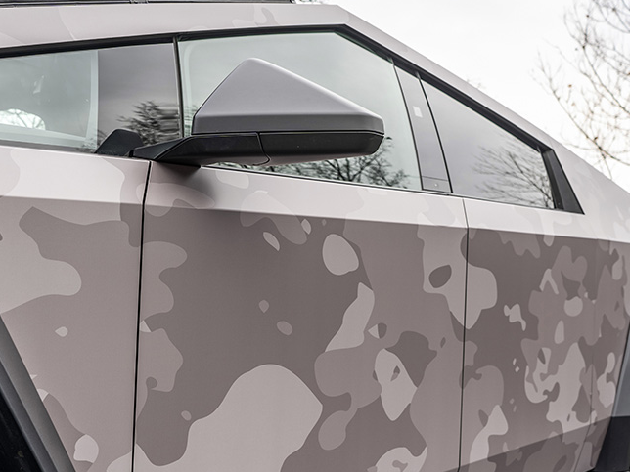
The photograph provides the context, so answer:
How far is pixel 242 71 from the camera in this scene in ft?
4.06

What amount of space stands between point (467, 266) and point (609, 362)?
1.05 metres

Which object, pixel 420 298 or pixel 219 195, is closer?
pixel 219 195

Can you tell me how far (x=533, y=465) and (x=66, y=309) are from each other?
1650mm

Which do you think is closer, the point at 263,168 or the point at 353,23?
the point at 263,168

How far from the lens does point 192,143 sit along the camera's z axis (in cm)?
127

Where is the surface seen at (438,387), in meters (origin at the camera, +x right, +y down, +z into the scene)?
(0.30, 0.36, 1.85)

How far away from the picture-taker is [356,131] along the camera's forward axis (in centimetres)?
122

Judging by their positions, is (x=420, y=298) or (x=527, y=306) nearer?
(x=420, y=298)

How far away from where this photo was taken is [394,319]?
1724 millimetres

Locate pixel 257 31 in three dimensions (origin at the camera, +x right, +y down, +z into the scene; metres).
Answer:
(-0.13, -0.47, 1.78)

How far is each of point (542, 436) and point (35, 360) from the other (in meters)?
1.68

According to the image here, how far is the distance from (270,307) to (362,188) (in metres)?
0.46

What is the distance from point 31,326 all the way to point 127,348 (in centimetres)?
16

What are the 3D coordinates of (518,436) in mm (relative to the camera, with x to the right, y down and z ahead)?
(575, 567, 2189)

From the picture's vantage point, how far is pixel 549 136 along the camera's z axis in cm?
294

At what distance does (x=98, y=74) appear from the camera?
138 cm

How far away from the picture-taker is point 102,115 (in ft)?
4.44

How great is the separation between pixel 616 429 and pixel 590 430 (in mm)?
216

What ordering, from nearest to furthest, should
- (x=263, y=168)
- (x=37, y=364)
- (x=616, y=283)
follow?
(x=37, y=364)
(x=263, y=168)
(x=616, y=283)

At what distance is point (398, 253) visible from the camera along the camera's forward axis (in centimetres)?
176

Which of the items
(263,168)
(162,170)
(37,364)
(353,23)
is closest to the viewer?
(37,364)

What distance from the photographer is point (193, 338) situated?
4.26 feet
